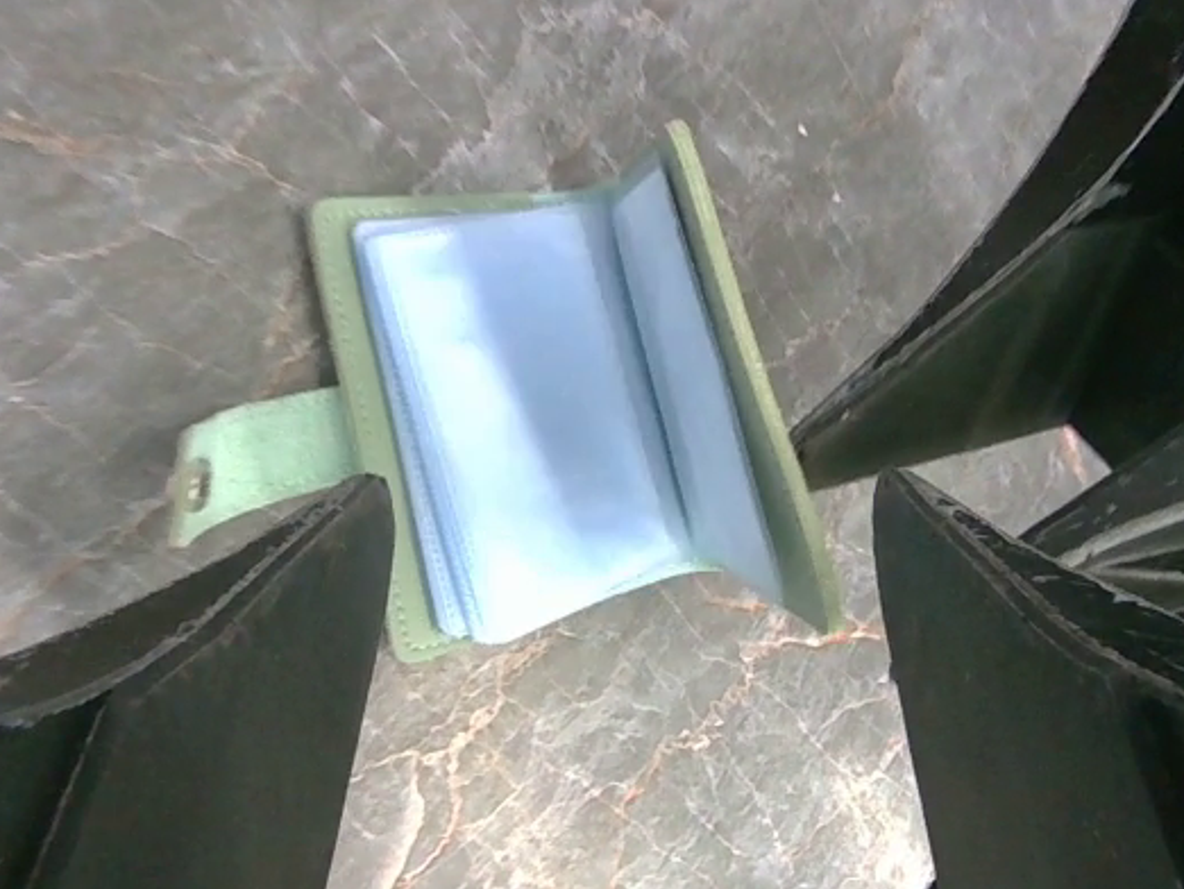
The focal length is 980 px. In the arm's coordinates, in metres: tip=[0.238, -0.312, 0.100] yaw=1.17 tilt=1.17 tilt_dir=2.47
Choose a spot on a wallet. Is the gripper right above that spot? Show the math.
Wallet: at (552, 400)
Where the gripper would land: (433, 527)
Offset right in the picture ≈ 0.028 m
Offset up in the picture ≈ 0.031 m
Picture right, in the arm's axes = (cos(yaw), sin(yaw)) = (cos(1.17), sin(1.17)) = (0.390, 0.921)
Picture up, in the arm's axes = (-sin(yaw), cos(yaw)) = (-0.921, 0.390)
Move = offset right * picture right + offset up * picture up = 0.028 * (0.390, 0.921) + 0.031 * (-0.921, 0.390) = (-0.018, 0.038) m
Target = tip + move = (0.238, -0.312) + (-0.018, 0.038) = (0.220, -0.274) m
Length of the move = sqrt((-0.018)^2 + 0.038^2) = 0.042 m
Lined up (within 0.02 m)? 0.042 >= 0.02, so no
